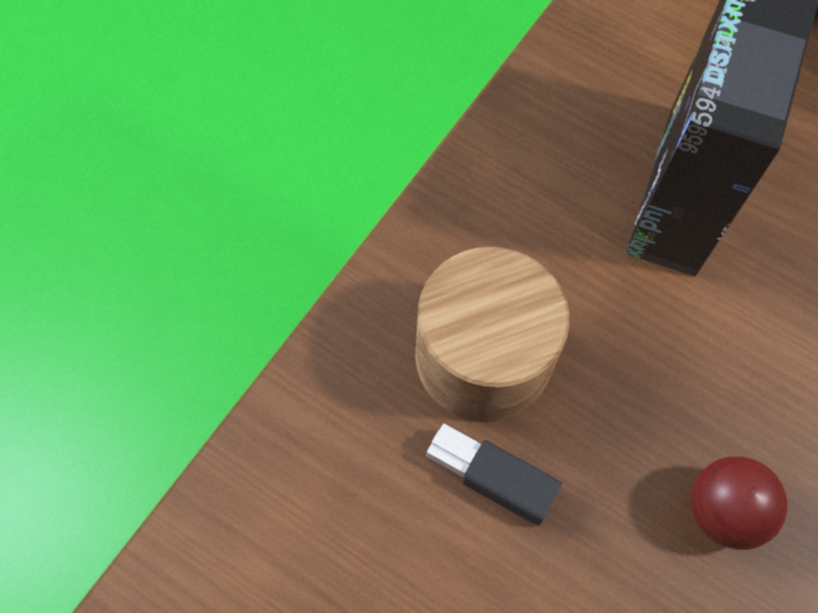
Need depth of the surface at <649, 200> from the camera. 35.2 centimetres.
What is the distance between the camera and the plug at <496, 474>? 33.4 centimetres.
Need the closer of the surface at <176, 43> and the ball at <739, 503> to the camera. The ball at <739, 503>.
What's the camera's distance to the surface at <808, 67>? 41.6 centimetres.
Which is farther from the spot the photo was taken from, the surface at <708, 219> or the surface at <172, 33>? The surface at <172, 33>.
